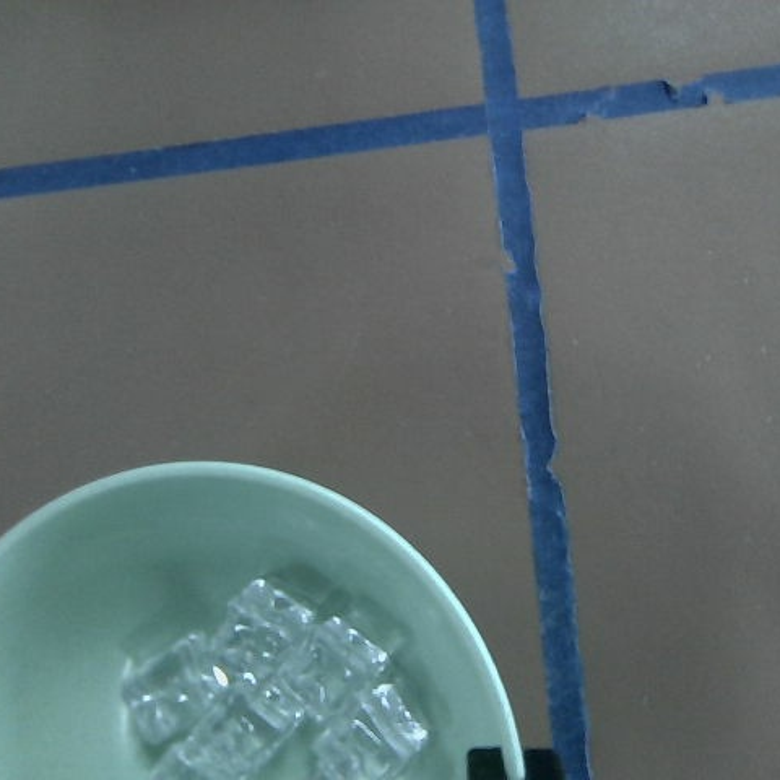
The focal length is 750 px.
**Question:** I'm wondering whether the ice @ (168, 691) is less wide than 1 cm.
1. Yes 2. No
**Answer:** 2

